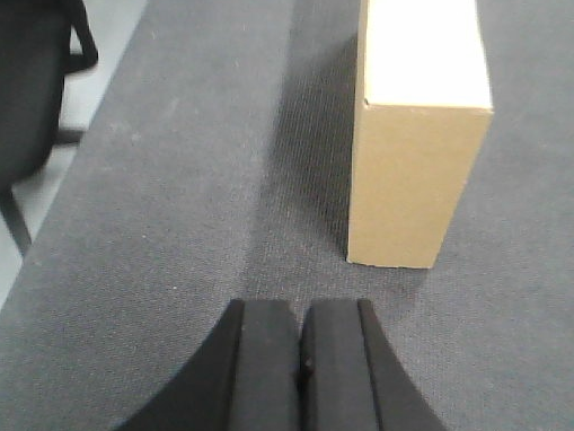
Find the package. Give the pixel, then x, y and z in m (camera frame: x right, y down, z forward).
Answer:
[422,99], at (0.058, -0.049, 0.231)

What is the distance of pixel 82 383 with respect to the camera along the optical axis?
321mm

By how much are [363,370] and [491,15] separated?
0.484m

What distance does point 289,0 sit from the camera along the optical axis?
493 mm

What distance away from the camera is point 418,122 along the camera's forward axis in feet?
0.776

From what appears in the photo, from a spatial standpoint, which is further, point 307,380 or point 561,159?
point 561,159

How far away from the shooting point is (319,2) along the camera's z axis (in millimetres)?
491

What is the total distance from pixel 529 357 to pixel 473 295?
4.6cm

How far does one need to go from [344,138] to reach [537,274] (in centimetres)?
16.0

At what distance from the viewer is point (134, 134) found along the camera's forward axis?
1.354 ft

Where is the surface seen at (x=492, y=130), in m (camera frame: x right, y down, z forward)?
(0.158, -0.066, 0.422)

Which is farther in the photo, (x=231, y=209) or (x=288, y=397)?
(x=231, y=209)

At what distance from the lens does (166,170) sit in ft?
1.295

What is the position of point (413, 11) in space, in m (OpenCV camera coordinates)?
(0.062, -0.099, 0.263)

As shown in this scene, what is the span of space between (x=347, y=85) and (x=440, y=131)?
0.695 feet

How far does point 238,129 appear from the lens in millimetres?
414

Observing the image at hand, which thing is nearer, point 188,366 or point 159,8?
point 188,366

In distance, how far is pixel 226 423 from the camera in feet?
0.253
